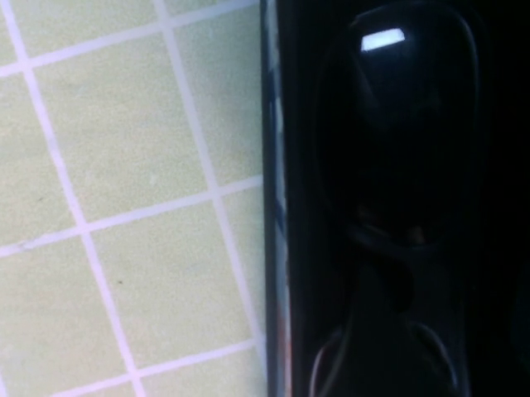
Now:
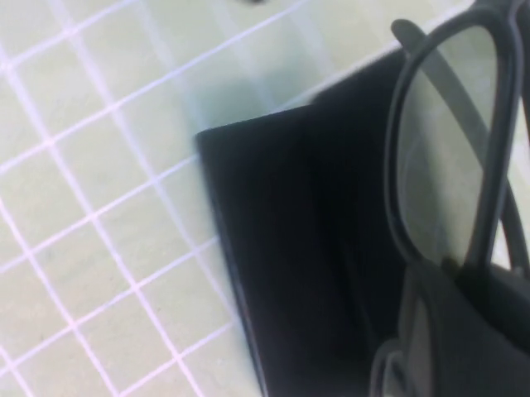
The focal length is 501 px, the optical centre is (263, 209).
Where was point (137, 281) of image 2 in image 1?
[87, 217]
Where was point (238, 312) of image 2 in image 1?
[263, 323]
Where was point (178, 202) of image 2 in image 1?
[205, 85]
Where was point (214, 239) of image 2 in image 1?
[255, 179]
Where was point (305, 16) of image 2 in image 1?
out of view
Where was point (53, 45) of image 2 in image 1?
out of view
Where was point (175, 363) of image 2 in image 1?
[126, 378]
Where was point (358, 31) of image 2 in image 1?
out of view
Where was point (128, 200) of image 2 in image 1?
[105, 51]
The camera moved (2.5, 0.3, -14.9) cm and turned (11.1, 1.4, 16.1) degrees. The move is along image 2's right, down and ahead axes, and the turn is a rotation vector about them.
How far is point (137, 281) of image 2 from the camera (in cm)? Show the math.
Same point in image 1: (87, 217)
Lens distortion: small
With the camera's turn undone = (87, 217) rotated by (-11.1, -1.4, -16.1) degrees = (91, 368)
Shift in y = 368 - 281 = 87 px
Pixels from centre = 368 - 209 = 159 px
Depth = (focal length * move down - pixels from centre * move ahead) / shift = (501 * 0.3 - 159 * (-14.9)) / 87 = (150.3 - (-2369.1)) / 87 = 2519.4 / 87 = 29.0 cm
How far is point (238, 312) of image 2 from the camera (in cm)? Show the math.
Same point in image 1: (263, 323)
Lens distortion: small
With the camera's turn undone = (263, 323) rotated by (-11.1, -1.4, -16.1) degrees = (298, 427)
Shift in y = 427 - 312 = 115 px
Pixels from centre = 427 - 209 = 218 px
Depth = (focal length * move down - pixels from centre * move ahead) / shift = (501 * 0.3 - 218 * (-14.9)) / 115 = (150.3 - (-3248.2)) / 115 = 3398.5 / 115 = 29.6 cm
